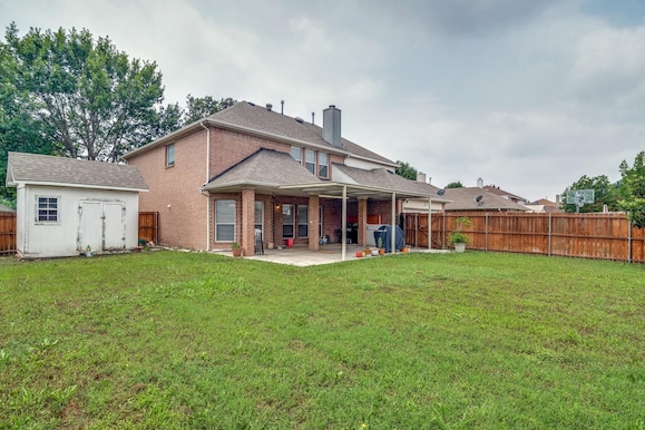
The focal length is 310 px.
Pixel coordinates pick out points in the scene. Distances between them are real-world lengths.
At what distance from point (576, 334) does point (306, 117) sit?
67.1ft

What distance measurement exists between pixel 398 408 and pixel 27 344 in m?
4.46

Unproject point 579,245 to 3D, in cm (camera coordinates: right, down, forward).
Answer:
(1066, 127, 1288)

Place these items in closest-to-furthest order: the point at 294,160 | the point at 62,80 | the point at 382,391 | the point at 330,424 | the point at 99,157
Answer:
the point at 330,424
the point at 382,391
the point at 294,160
the point at 62,80
the point at 99,157

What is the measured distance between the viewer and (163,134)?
2609cm

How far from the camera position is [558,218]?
13.4 meters

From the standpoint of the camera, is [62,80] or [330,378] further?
[62,80]

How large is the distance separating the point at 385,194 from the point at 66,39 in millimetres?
23795

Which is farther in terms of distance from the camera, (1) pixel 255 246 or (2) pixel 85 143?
(2) pixel 85 143

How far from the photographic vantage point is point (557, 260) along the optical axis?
1202 centimetres

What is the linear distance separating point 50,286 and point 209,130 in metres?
8.55

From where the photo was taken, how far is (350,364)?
3.36m

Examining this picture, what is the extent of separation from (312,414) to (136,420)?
4.58ft

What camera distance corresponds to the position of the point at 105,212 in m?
13.0

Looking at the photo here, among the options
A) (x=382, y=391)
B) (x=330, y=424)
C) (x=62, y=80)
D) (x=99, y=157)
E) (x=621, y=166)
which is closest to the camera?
(x=330, y=424)

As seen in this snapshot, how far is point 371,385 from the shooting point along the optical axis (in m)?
2.94

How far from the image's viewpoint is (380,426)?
7.79ft

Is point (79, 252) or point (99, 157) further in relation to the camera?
point (99, 157)

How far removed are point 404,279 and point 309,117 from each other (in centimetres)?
1695

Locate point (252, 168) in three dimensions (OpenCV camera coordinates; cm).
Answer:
(-289, -190, 1301)

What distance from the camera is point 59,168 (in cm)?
1254

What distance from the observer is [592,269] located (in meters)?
9.82

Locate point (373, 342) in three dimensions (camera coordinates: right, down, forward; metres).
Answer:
(0.65, 1.62, 3.93)
